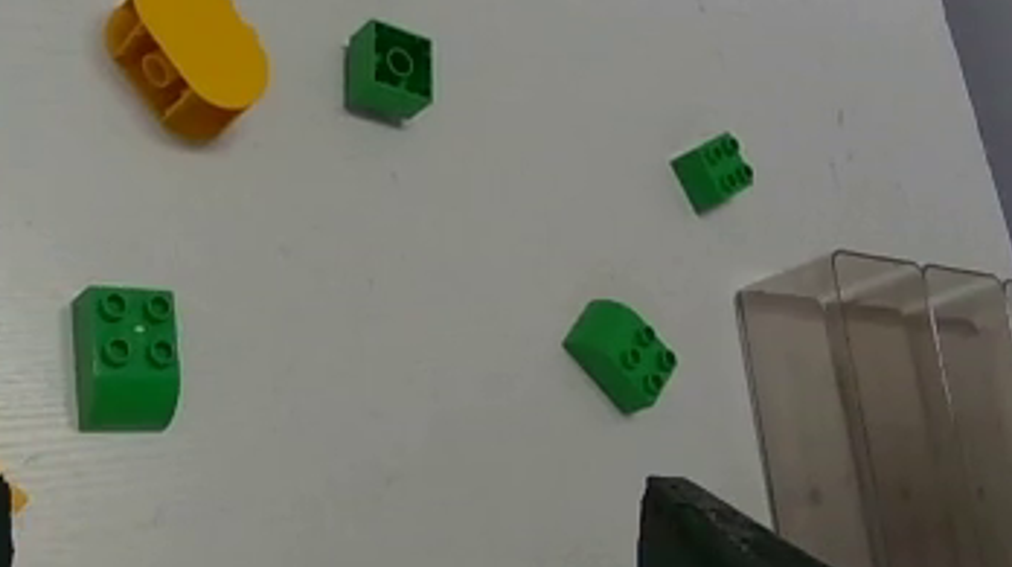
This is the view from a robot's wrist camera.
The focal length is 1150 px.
### Would the green brick near column 126, row 347 appear on the right or left if this photo were shown unmirrored?
(A) left
(B) right
(A) left

### After turning the printed photo 360 degrees, which side of the rounded yellow lego near column 178, row 39 is the green lego near column 609, row 338 on, right or left?
(A) right
(B) left
(A) right

### Which way does the rounded yellow lego near column 178, row 39 travel if it's shoved outward, away from the photo's middle, right or left?
(A) right
(B) left
(B) left

### Sweeping your gaze down the frame from its upper edge, which would you notice first, the rounded yellow lego near column 178, row 39 or the green brick near column 126, row 347?
(A) the rounded yellow lego
(B) the green brick
(A) the rounded yellow lego

### Which way does the green lego near column 609, row 338 slide in the picture if it's pulled toward the green brick near column 126, row 347, left or right?
(A) left
(B) right
(A) left

